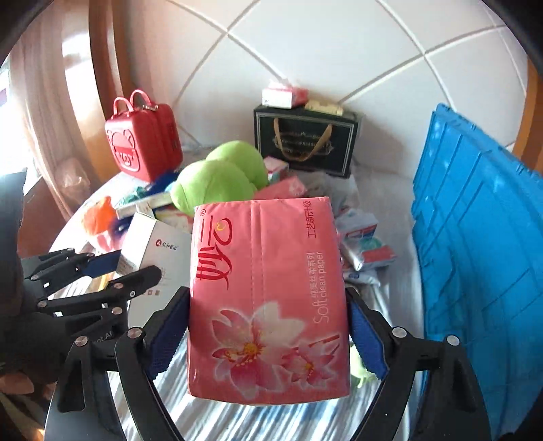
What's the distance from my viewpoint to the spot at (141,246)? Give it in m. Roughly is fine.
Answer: 0.15
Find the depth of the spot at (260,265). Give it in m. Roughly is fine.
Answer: 0.10
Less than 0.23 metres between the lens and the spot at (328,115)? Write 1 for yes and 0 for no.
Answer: 0
